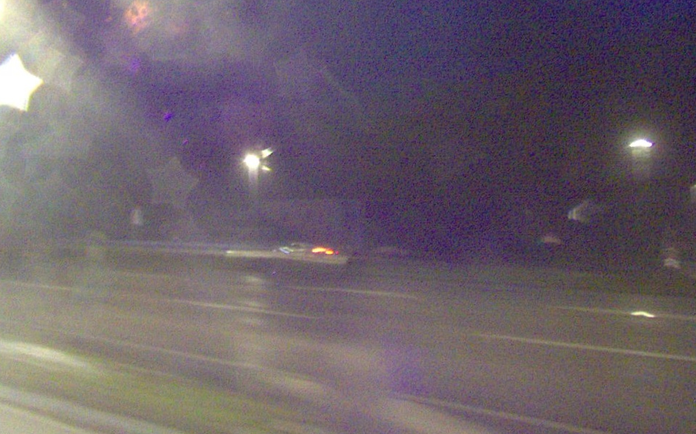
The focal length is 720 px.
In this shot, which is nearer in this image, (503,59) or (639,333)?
(639,333)

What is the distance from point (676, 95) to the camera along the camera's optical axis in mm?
21282

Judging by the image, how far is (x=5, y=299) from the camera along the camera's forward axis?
1306 centimetres

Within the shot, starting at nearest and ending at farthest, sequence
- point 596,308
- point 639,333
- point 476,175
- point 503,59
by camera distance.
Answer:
point 639,333
point 596,308
point 503,59
point 476,175

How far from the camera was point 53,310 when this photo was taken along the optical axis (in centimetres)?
1152

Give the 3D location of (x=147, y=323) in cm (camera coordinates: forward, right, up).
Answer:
(1019, -292, -151)

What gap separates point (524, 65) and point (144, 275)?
12.0 m

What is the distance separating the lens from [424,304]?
501 inches

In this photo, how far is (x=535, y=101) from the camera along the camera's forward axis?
22185 millimetres

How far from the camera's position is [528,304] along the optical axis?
42.4ft

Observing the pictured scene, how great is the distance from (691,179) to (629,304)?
981 centimetres

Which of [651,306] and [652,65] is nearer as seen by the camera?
[651,306]

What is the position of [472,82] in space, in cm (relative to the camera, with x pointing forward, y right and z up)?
(2343, 378, 409)

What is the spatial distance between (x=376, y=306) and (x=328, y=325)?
2500 millimetres

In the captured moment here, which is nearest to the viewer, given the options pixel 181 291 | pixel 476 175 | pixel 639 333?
pixel 639 333

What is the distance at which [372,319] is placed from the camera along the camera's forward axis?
35.6 feet

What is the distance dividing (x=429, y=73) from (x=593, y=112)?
239 inches

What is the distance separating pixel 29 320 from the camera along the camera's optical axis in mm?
10261

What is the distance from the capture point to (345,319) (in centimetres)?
1080

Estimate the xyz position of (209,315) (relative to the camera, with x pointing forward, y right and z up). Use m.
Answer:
(11.14, -2.18, -1.51)

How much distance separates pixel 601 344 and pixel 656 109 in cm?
1262

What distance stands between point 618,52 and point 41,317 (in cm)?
1937

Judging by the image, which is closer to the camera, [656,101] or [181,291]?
[181,291]
